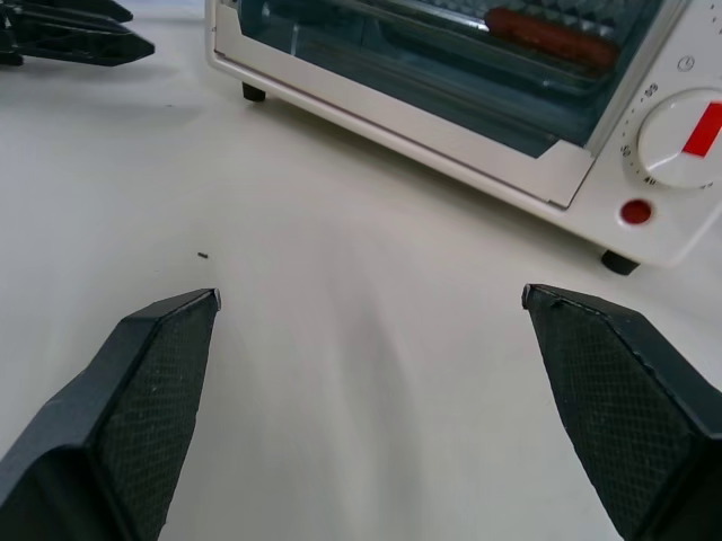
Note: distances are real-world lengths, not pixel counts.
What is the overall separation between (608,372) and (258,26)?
29.0 centimetres

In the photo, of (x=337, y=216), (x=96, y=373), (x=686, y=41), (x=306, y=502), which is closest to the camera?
(x=96, y=373)

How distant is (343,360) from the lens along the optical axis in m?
0.170

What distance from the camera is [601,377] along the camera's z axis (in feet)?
0.241

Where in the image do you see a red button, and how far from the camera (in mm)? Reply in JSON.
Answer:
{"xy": [636, 212], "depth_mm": 205}

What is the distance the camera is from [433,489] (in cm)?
13.4

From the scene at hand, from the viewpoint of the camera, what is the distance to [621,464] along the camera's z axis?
0.069 metres

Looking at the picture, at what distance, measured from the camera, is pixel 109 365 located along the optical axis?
65 millimetres

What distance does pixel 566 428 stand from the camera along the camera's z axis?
0.087 m

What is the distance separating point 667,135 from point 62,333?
253 millimetres

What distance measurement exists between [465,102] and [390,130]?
0.150 ft

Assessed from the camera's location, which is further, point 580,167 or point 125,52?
point 125,52

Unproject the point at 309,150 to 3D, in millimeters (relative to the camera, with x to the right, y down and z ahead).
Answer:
(-30, -80, 295)

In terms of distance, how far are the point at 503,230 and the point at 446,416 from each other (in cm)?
13.9

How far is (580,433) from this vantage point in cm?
8.1

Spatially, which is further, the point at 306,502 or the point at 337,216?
the point at 337,216

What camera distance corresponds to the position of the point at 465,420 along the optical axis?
0.153m

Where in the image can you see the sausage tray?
[531, 11]

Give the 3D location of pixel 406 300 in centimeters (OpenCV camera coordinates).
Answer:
(2.3, 1.4, 20.2)

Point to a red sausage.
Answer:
[552, 36]
